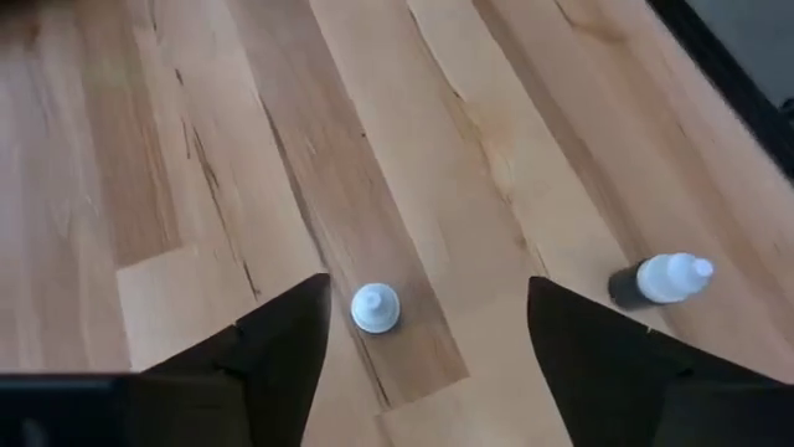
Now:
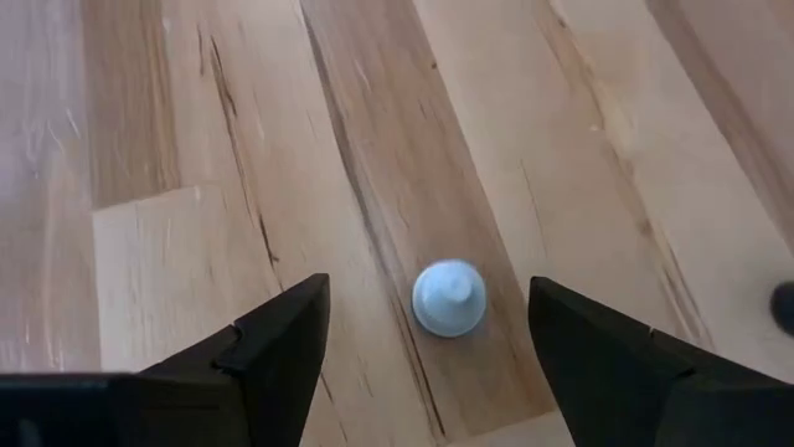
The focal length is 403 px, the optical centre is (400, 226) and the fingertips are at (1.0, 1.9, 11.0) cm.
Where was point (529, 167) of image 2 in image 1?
[437, 206]
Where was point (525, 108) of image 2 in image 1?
[432, 161]
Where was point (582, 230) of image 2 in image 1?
[477, 249]
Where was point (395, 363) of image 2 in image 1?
[348, 355]
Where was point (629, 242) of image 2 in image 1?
[510, 254]
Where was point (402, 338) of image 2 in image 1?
[352, 337]
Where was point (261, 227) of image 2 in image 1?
[245, 270]
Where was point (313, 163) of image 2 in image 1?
[279, 218]
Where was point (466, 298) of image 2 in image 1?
[379, 305]
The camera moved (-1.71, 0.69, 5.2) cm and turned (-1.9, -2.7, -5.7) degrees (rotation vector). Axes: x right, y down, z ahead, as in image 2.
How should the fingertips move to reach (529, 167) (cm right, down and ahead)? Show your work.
Same point in image 1: (437, 206)
Lens distortion: small
Corrected for the turn = (437, 206) rotated by (1.9, 2.7, 5.7) degrees = (459, 197)
Parallax in x = 459 − 529 = -70 px
Pixels from centre = 459 − 400 = 59 px
Depth = (focal length × move right − pixels from centre × move ahead) / parallax = (403 × (-1.71) − 59 × 5.2) / (-70) = (-689.13 − 306.8) / (-70) = -995.93 / (-70) = 14.2 cm
Right of the camera = (x − centre x) × depth / focal length = (529 − 400) × 14.2 / 403 = 4.5 cm
Down from the camera = (y − centre y) × depth / focal length = (167 − 226) × 14.2 / 403 = -2.1 cm
From the fingertips = (right, down, depth) − fingertips = (4.5, -2.1, 14.2) − (1.0, 1.9, 11.0) = (3.5, -4.0, 3.2) cm
Between the fingers? no
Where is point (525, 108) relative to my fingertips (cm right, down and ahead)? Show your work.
Same point in image 1: (432, 161)
Lens distortion: small
Corrected for the turn = (432, 161) rotated by (1.9, 2.7, 5.7) degrees = (458, 151)
Parallax in x = 458 − 525 = -67 px
Pixels from centre = 458 − 400 = 58 px
Depth = (focal length × move right − pixels from centre × move ahead) / parallax = (403 × (-1.71) − 58 × 5.2) / (-67) = (-689.13 − 301.6) / (-67) = -990.73 / (-67) = 14.8 cm
Right of the camera = (x − centre x) × depth / focal length = (525 − 400) × 14.8 / 403 = 4.6 cm
Down from the camera = (y − centre y) × depth / focal length = (108 − 226) × 14.8 / 403 = -4.3 cm
From the fingertips = (right, down, depth) − fingertips = (4.6, -4.3, 14.8) − (1.0, 1.9, 11.0) = (3.6, -6.2, 3.8) cm
Between the fingers? no
